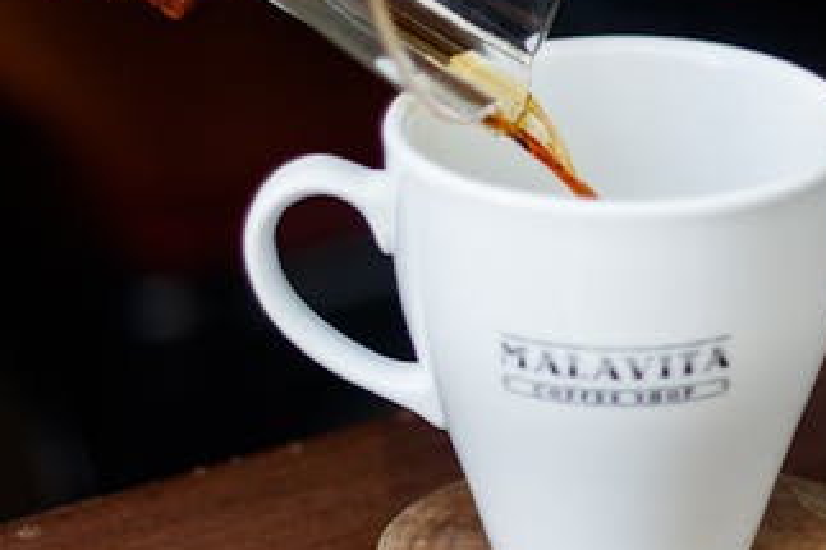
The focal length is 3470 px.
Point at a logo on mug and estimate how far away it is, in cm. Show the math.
Position in the image: (615, 372)
Opposite edges: (502, 372), (727, 372)
Span in the image = 727 − 502 = 225 px
Real span ≈ 4.0 cm
Depth = focal length × real span ÷ span in the image = 3470 × 4.0 ÷ 225 = 61.7 cm
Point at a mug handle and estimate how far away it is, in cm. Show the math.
Position in the image: (300, 310)
Opposite edges: (285, 162), (436, 425)
Span in the image = √((436 − 285)² + (425 − 162)²) = 303 px
Real span ≈ 5.8 cm
Depth = focal length × real span ÷ span in the image = 3470 × 5.8 ÷ 303 = 66.4 cm
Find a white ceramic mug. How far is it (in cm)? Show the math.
Position in the image: (604, 303)
Opposite edges: (487, 533), (737, 52)
Span in the image = √((737 − 487)² + (533 − 52)²) = 542 px
Real span ≈ 9.9 cm
Depth = focal length × real span ÷ span in the image = 3470 × 9.9 ÷ 542 = 63.4 cm
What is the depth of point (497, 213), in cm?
61.0
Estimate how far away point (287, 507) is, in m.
0.703
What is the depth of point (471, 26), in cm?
66.3
